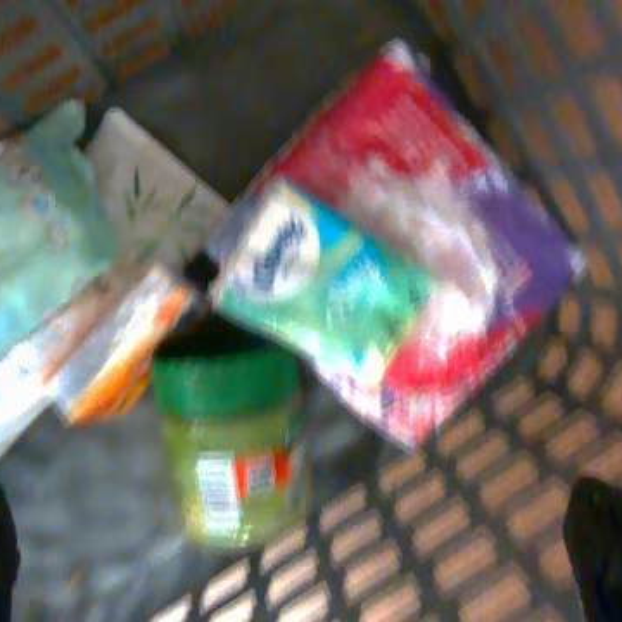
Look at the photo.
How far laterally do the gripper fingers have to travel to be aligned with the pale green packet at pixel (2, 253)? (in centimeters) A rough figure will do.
Left by 11 cm

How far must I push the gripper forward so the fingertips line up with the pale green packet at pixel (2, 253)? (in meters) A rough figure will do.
0.13 m

